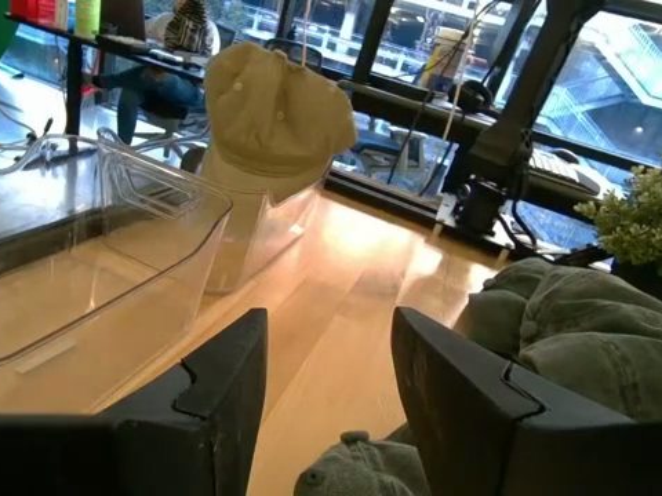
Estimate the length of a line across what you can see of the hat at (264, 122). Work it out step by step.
Physical size ≈ 16.7 cm
Edges: (206, 106), (350, 146)
Apparent size = √((350 − 206)² + (146 − 106)²) = 149 px
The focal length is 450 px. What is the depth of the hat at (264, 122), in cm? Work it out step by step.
Distance = focal length × physical size ÷ apparent size = 450 × 16.7 ÷ 149 = 50.4 cm
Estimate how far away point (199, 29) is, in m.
2.44
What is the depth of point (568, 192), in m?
1.05
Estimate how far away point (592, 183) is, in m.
1.10
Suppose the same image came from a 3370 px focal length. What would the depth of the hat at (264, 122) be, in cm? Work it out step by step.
Distance = focal length × physical size ÷ apparent size = 3370 × 16.7 ÷ 149 = 377.7 cm
